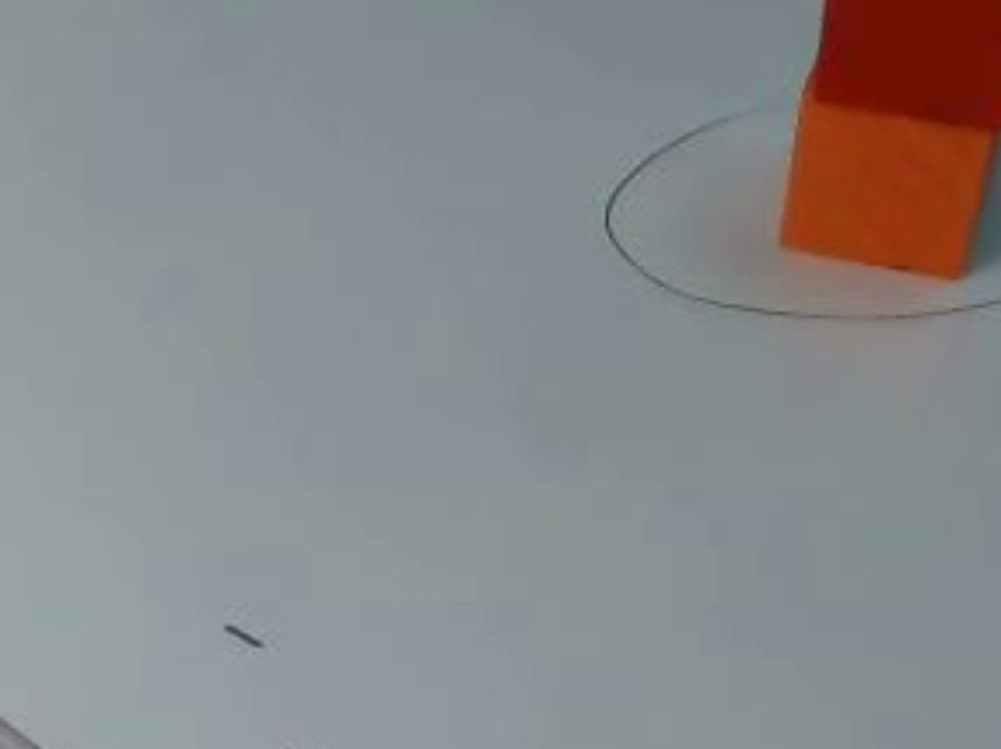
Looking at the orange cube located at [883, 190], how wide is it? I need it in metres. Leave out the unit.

0.049

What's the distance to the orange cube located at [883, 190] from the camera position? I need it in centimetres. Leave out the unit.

56.2

